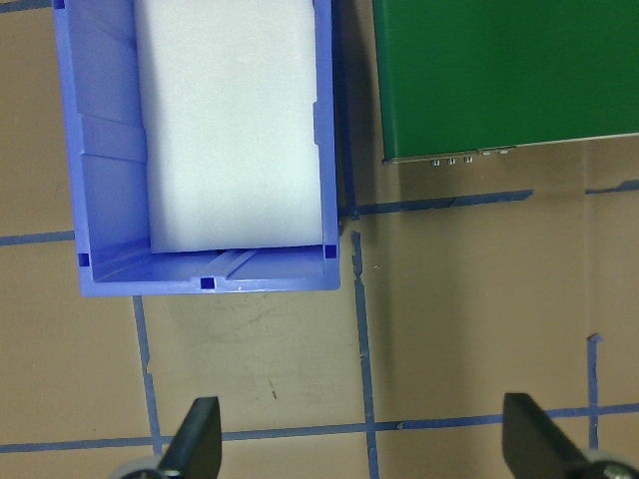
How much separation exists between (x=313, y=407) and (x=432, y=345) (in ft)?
0.487

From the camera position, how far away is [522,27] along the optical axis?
38.7cm

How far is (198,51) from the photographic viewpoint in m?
0.437

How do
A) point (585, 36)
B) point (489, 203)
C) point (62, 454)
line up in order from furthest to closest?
point (62, 454)
point (489, 203)
point (585, 36)

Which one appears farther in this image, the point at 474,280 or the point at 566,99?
the point at 474,280

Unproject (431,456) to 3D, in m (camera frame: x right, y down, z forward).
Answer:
(0.120, 0.240, 0.511)

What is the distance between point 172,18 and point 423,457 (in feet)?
1.714

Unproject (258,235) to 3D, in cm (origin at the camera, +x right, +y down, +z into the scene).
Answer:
(-6.4, -0.5, 45.2)

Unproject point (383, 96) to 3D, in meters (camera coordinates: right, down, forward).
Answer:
(0.053, -0.126, 0.404)

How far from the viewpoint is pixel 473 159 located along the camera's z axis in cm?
46.9

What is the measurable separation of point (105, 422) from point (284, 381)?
21.3 centimetres

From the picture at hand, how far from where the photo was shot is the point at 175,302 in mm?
504

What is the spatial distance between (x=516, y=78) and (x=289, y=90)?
201 millimetres

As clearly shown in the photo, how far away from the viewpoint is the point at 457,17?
1.276ft

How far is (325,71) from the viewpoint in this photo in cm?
33.7

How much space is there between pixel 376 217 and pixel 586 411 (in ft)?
1.016

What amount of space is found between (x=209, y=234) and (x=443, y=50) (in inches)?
10.70

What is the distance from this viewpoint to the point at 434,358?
19.58 inches

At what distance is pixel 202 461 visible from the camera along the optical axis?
0.121 meters

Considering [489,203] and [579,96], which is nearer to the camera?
[579,96]

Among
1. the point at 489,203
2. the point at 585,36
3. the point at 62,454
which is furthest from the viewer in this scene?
the point at 62,454

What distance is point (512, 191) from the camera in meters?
0.471

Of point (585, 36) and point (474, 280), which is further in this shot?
point (474, 280)
